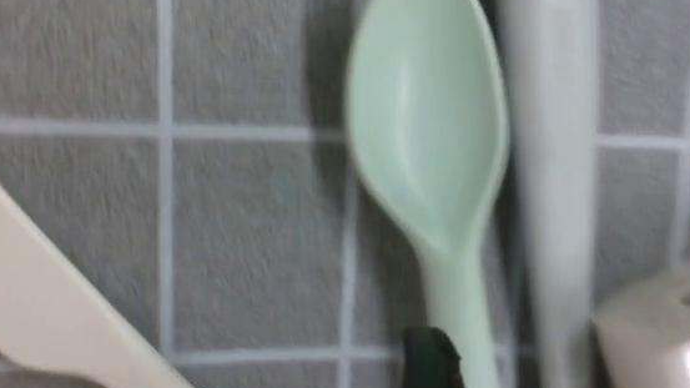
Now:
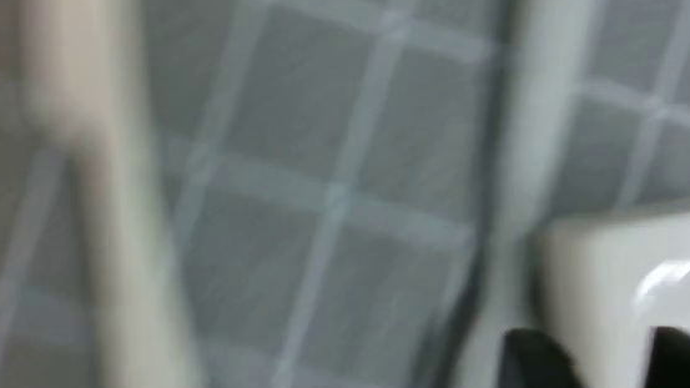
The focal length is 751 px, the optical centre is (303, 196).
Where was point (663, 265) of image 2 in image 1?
out of view
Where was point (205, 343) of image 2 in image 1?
out of view
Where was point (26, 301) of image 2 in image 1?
out of view
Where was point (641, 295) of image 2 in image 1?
out of view
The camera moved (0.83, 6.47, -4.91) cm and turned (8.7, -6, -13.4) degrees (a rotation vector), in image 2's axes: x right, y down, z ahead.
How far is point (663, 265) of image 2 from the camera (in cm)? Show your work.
In image 1: out of view, so can't triangulate
Depth ≈ 19.4 cm
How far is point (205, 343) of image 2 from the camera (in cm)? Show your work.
In image 1: out of view, so can't triangulate
Depth ≈ 22.4 cm
